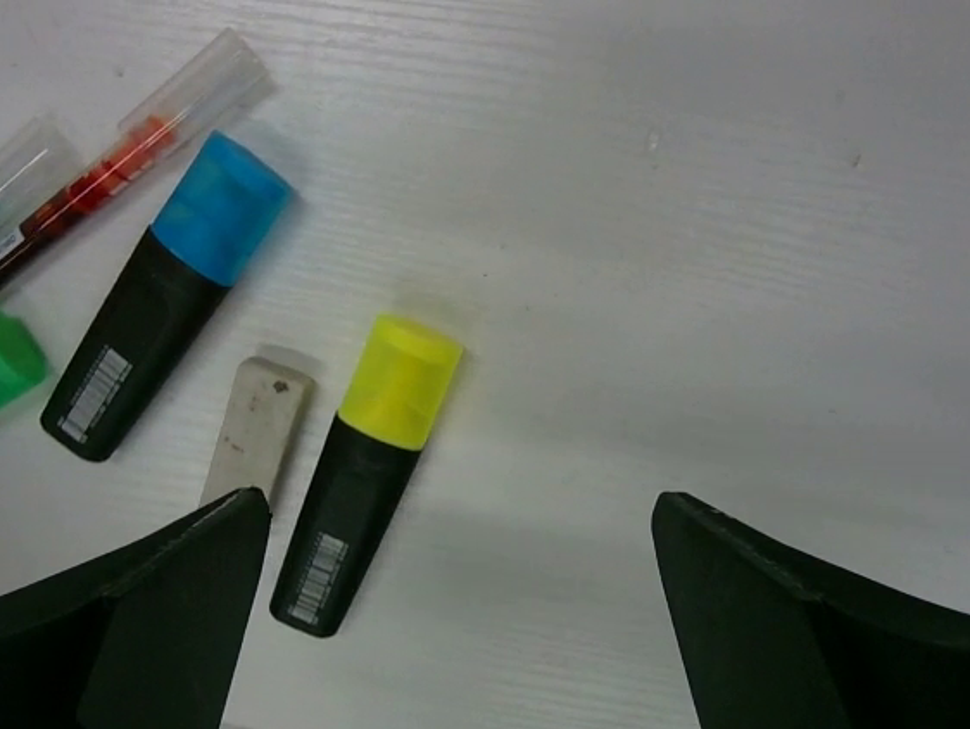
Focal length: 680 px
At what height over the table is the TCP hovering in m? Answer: Around 0.058 m
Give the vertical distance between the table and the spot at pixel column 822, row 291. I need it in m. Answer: Around 0.000 m
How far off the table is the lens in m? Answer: Around 0.196 m
